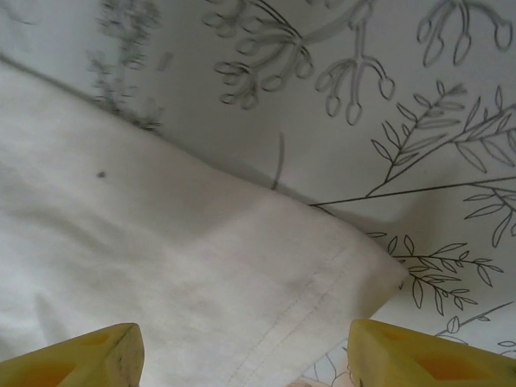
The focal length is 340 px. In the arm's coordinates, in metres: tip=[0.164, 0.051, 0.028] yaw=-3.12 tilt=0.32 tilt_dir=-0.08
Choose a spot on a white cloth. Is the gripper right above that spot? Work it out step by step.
White cloth: pixel (241, 281)
Spot straight below the gripper: (265, 287)
Offset right in the image ≈ -0.008 m
Offset up in the image ≈ 0.001 m
Image right, in the arm's axes = (cos(yaw), sin(yaw)) = (cos(-3.12), sin(-3.12)) = (-1.000, -0.022)
Image up, in the arm's axes = (-sin(yaw), cos(yaw)) = (0.022, -1.000)
Move = offset right · image right + offset up · image up = -0.008 · (-1.000, -0.022) + 0.001 · (0.022, -1.000) = (0.008, -0.001) m
Goal = tip + move = (0.164, 0.051) + (0.008, -0.001) = (0.172, 0.050) m
Distance to move = √(0.008² + (-0.001)²) = 0.008 m
Lined up (within 0.02 m)? 0.008 < 0.02, so yes
